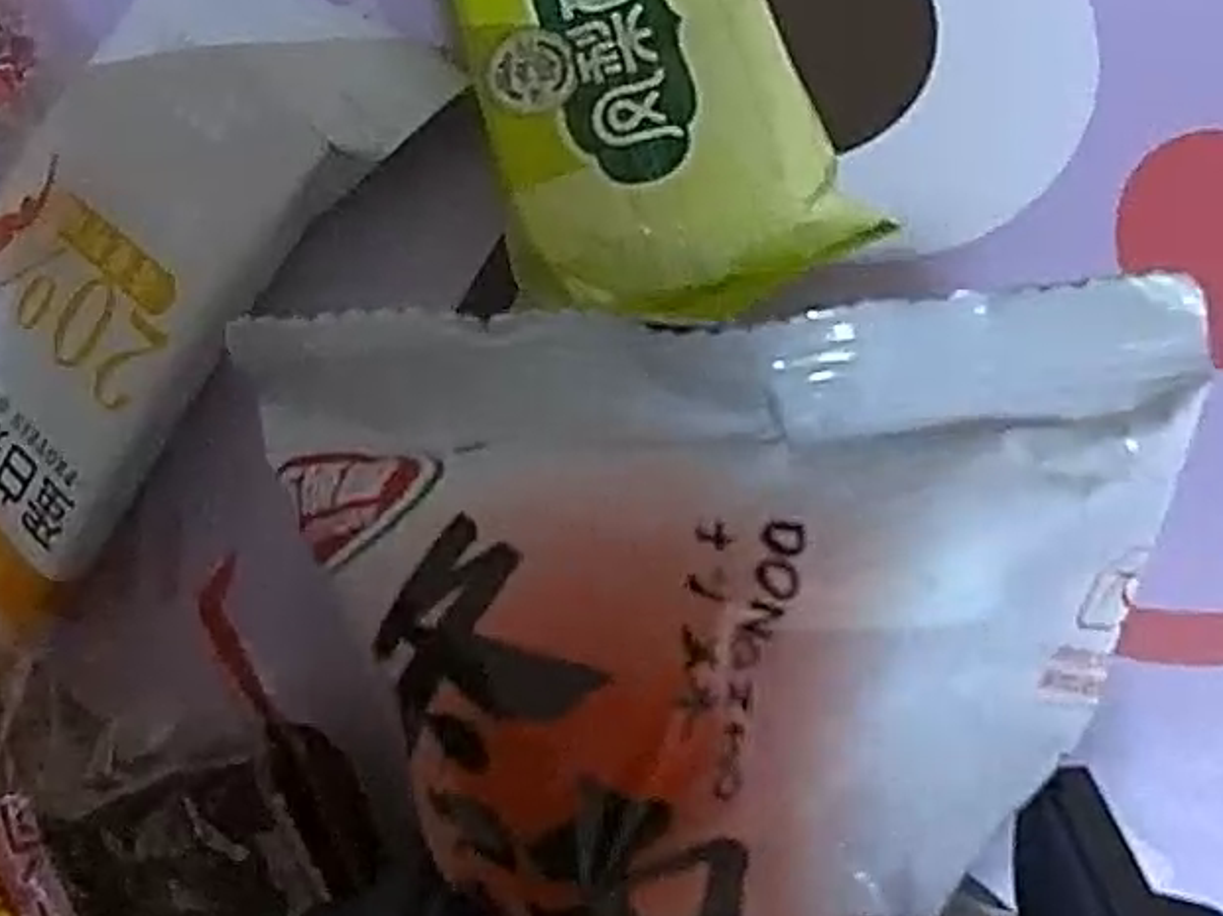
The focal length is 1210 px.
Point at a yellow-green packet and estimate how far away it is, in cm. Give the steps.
Position in the image: (664, 158)
Edges: (491, 144), (789, 59)
Size in pixels = √((789 - 491)² + (144 - 59)²) = 310 px
True size ≈ 3.7 cm
Depth = focal length × true size / size in pixels = 1210 × 3.7 / 310 = 14.4 cm
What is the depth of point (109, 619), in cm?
13.9
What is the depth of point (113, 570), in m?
0.143
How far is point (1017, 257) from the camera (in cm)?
15.0
